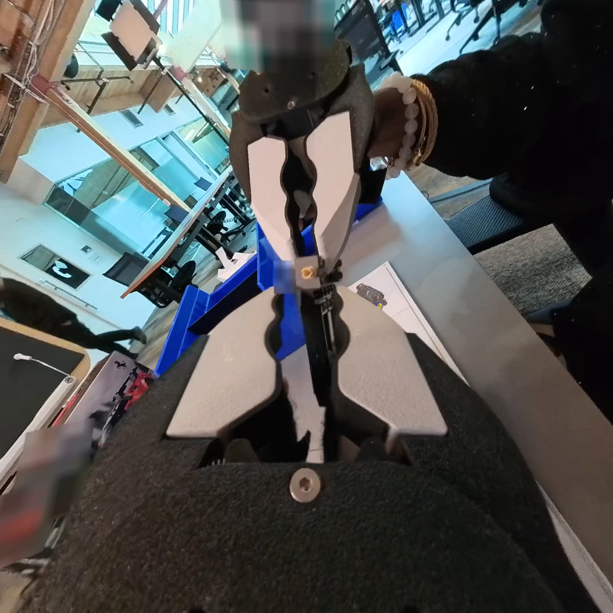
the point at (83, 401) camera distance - 0.39 meters
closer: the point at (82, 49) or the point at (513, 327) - the point at (513, 327)
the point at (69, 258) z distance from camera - 4.45 meters
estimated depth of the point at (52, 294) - 4.00 meters
